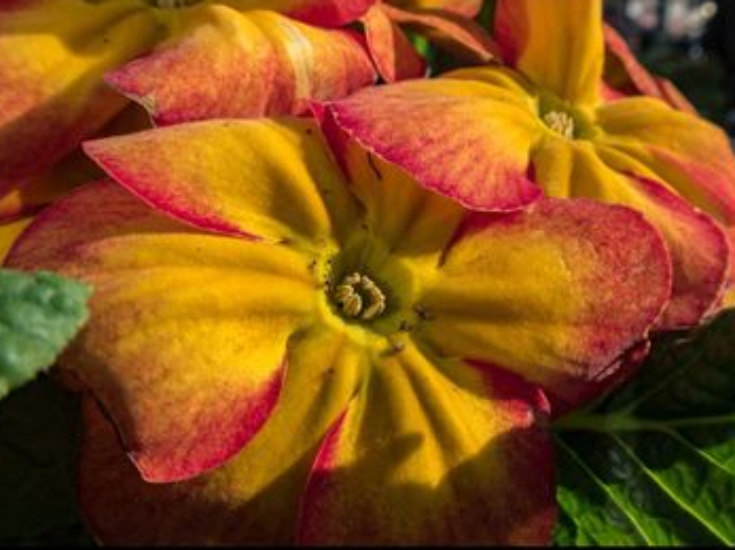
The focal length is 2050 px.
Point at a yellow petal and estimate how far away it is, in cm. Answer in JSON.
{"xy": [172, 324], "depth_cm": 16.4}
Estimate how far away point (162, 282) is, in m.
0.164
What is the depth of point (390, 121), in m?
0.167
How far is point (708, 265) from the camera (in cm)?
16.9
